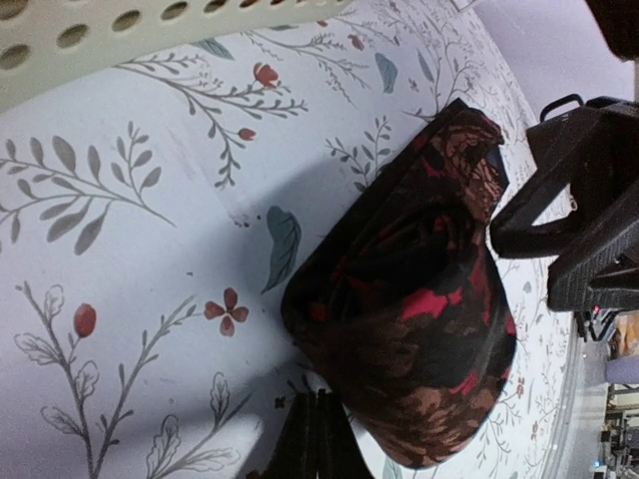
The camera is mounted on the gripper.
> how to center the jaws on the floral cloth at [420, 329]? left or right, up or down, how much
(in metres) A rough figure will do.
0.02 metres to the right, then 0.04 metres up
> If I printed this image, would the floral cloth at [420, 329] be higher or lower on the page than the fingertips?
higher
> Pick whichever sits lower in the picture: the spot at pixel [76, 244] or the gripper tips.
the gripper tips
